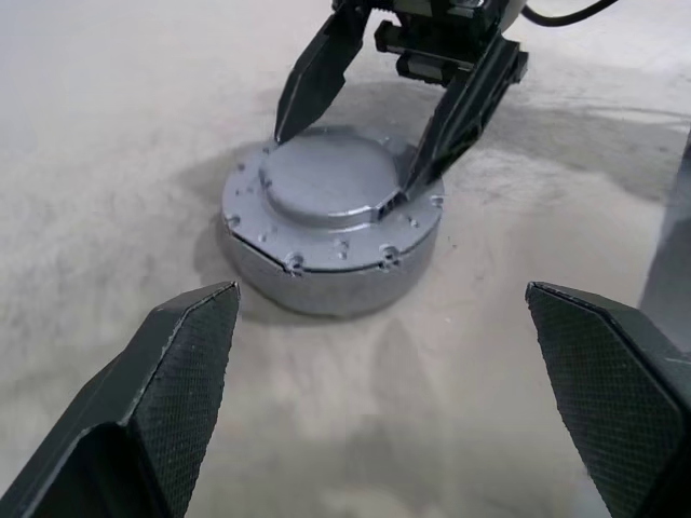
<question>How much deeper does the point at (249,300) sit in the image than the point at (82,425) in millimeters? No need to be exact. Just the number.</question>
<answer>130</answer>
<question>What is the distance between the camera and the motor housing near (332,243) in millimeters? No need to be exact. Just the number.</question>
<answer>164</answer>
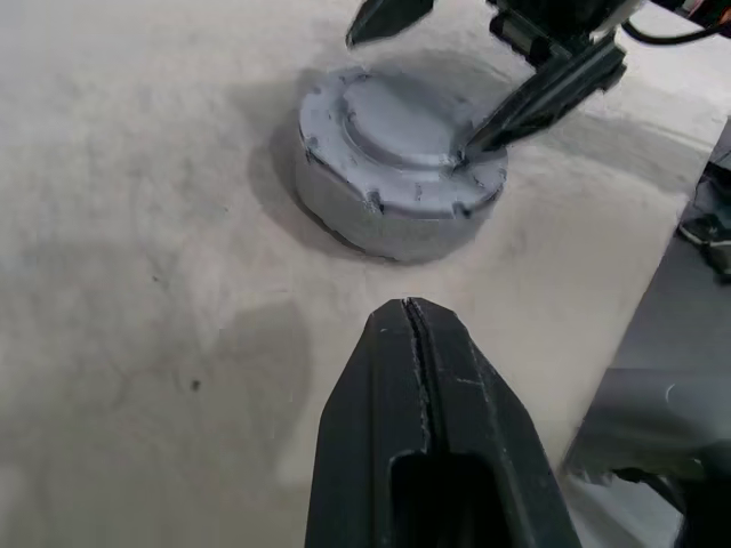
<question>How much deeper does the point at (360,275) sit in the image than the point at (105,434) in millimeters? No need to be exact. Just the number.</question>
<answer>55</answer>
<question>What is the distance between the camera and the motor housing near (342,217) in millimeters? No need to be exact. Just the number.</question>
<answer>182</answer>
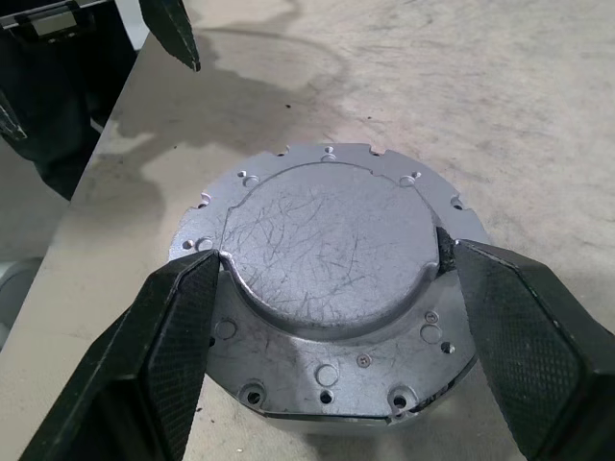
<question>What is the distance between the camera and the lid near (327,249) in millimeters? No need to be exact. Just the number.</question>
<answer>100</answer>
